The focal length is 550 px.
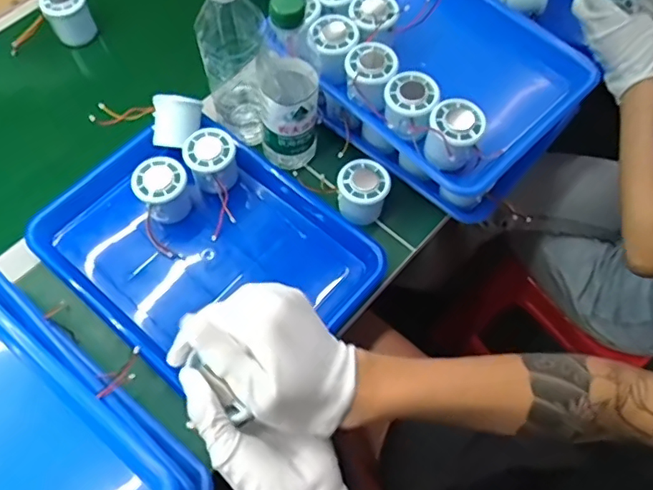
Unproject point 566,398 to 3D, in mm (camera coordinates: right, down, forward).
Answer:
(169, 108, 389)

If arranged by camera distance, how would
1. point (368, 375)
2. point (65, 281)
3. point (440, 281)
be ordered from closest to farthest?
point (368, 375)
point (65, 281)
point (440, 281)

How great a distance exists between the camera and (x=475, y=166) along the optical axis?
1.913ft

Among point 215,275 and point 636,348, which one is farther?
point 636,348

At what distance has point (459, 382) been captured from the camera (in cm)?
38.5

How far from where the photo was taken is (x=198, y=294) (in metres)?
0.60

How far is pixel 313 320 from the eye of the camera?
14.51 inches

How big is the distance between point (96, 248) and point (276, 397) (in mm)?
400

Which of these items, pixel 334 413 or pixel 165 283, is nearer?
pixel 334 413

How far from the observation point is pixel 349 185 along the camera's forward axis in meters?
0.60

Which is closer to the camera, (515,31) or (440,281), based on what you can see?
(515,31)

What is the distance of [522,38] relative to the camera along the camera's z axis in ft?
2.17

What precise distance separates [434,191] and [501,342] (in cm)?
59.7

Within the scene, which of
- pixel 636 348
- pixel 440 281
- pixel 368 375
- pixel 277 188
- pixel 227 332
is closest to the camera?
pixel 227 332

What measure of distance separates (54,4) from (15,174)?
0.41 metres

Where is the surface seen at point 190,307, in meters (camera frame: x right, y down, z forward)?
(-0.147, 0.067, 0.592)

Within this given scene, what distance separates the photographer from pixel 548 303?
0.93 metres

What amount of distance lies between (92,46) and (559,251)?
75.0 cm

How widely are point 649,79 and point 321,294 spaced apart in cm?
43.0

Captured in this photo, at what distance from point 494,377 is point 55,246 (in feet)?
1.60

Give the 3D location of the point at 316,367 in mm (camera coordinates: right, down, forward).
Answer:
(-6, 76, 341)

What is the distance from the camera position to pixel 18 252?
0.62 meters

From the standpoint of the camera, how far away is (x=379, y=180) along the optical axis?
60.0 cm
